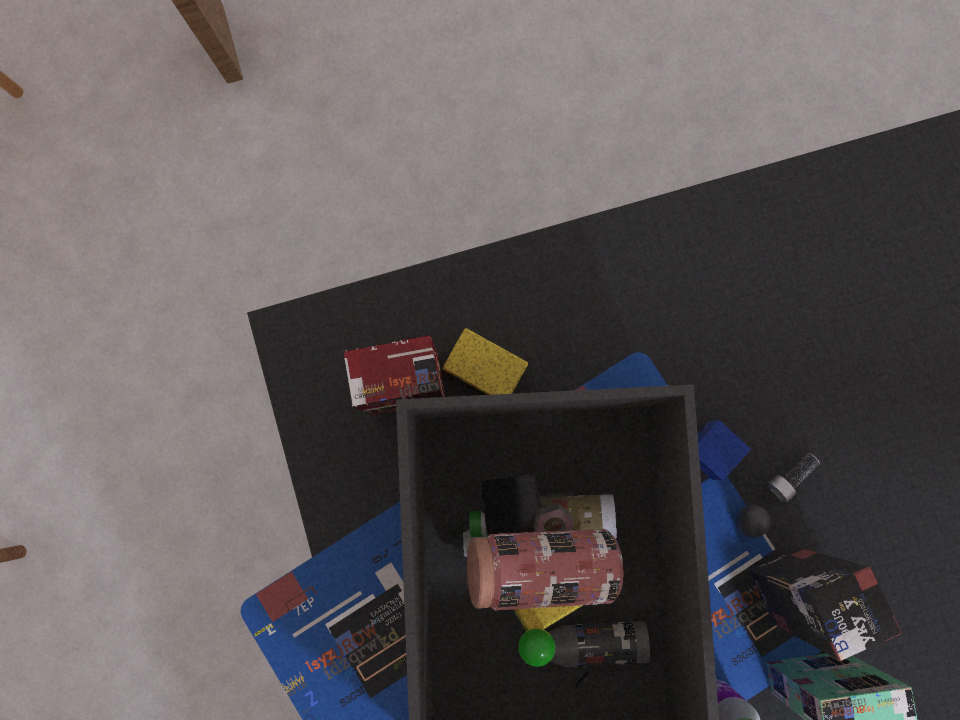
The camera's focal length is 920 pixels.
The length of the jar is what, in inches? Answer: Approximately 6.2 inches.
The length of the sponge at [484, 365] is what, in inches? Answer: Approximately 3.5 inches.
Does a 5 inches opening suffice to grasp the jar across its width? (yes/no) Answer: Yes.
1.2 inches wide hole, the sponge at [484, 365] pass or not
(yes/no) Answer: No.
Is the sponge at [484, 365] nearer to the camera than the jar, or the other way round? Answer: The jar.
